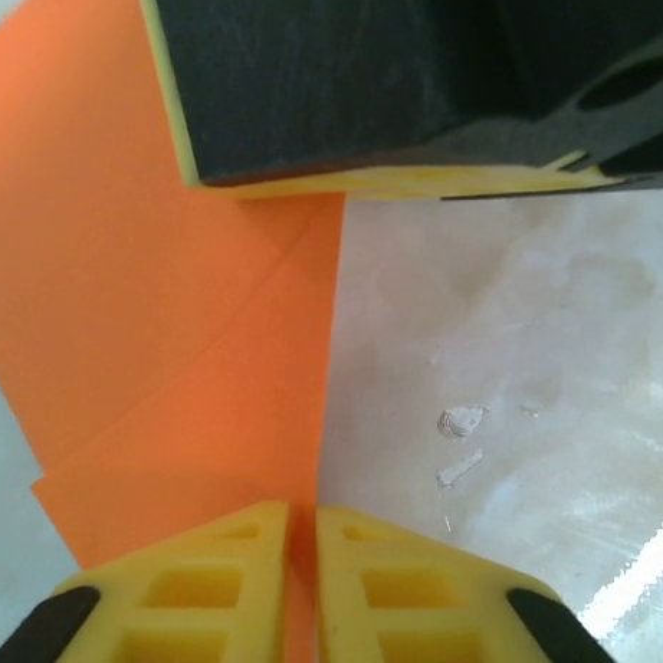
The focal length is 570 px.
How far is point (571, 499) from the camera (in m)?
0.12
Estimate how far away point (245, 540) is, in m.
0.08
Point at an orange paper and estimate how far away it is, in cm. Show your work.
Position in the image: (145, 314)
Opposite edges: (8, 396), (339, 241)
Size in pixels = √((339 - 8)² + (396 - 241)²) = 365 px
Real size ≈ 8.6 cm
Depth = focal length · real size / size in pixels = 570 · 8.6 / 365 = 13.4 cm
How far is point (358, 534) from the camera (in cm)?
8.1
